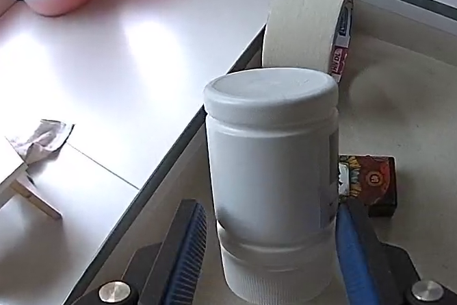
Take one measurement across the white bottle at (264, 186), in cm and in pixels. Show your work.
Physical size ≈ 3.6 cm
Opposite edges: (212, 186), (337, 186)
Size in pixels = 337 - 212 = 125 px
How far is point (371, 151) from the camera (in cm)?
18.3
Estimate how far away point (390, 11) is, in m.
0.214
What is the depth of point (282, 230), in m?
0.114
